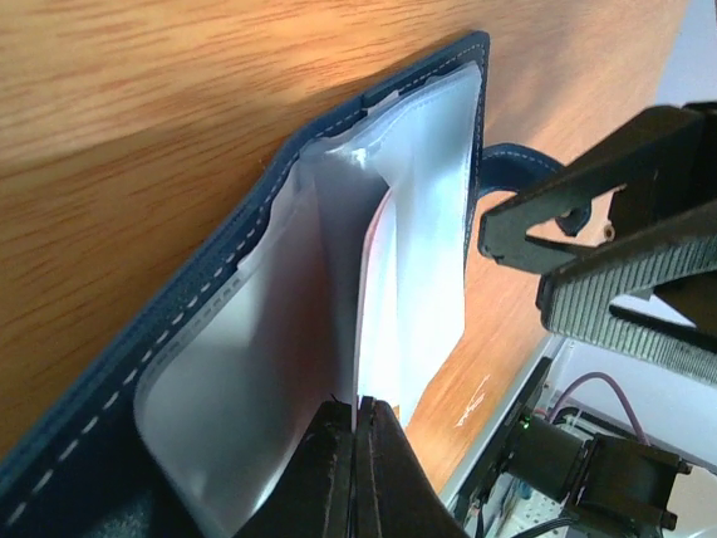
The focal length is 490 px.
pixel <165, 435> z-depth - 3.2 in
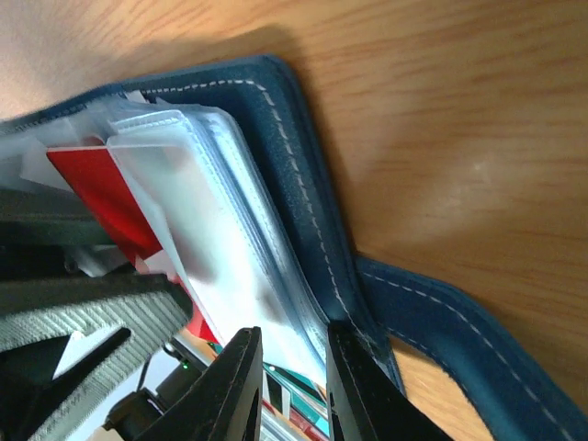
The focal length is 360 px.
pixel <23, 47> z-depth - 5.3 in
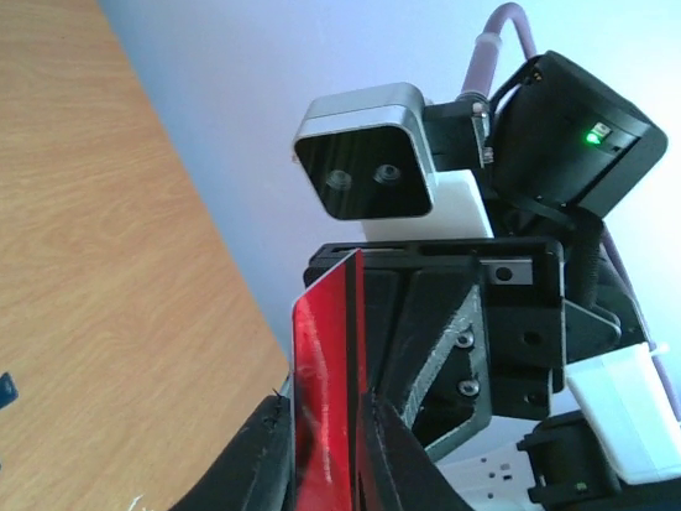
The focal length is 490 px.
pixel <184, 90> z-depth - 28.3 in
